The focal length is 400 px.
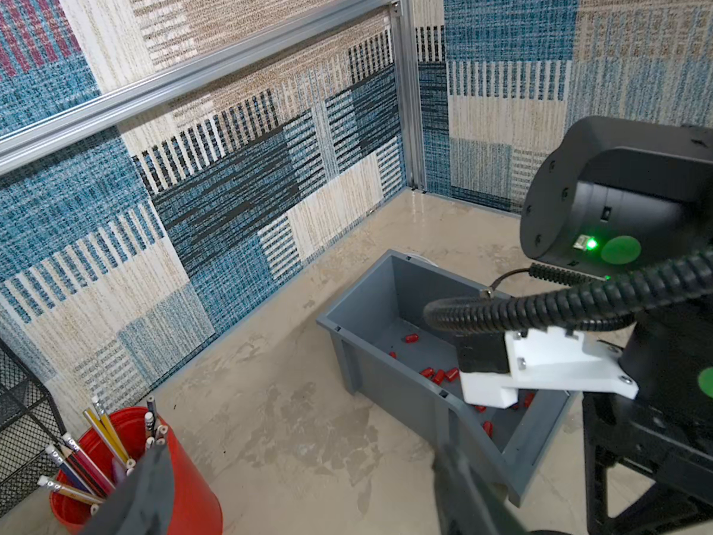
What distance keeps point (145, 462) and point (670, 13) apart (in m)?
0.712

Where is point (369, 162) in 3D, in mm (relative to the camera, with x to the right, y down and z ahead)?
(22, -210, 847)

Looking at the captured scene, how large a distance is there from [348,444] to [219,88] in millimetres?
487

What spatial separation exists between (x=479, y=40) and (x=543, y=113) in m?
0.160

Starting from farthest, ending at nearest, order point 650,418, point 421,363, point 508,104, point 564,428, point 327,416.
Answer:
point 508,104 → point 421,363 → point 327,416 → point 564,428 → point 650,418

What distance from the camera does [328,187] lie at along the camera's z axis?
781mm

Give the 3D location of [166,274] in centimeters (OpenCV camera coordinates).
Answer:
(-29.2, 1.0, 58.1)

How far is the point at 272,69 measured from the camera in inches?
24.02

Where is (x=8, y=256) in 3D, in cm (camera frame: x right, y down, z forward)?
(-41.1, -1.1, 42.4)

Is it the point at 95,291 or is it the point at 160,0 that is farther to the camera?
the point at 95,291

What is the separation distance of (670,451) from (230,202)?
0.575 metres

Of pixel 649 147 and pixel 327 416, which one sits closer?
pixel 649 147

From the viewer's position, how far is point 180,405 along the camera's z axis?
22.49 inches

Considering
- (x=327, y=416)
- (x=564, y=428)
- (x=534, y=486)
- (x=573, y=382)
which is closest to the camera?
(x=573, y=382)

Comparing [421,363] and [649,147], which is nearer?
[649,147]

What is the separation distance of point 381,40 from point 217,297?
21.76 inches

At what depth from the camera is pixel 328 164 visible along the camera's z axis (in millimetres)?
763

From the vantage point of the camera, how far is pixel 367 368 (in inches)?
19.44

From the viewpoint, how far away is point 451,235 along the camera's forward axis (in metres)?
0.772

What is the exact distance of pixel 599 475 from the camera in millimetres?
259

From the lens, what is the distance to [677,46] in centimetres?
55.1

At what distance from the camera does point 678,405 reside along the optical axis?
223 mm

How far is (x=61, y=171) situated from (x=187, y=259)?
0.208 m
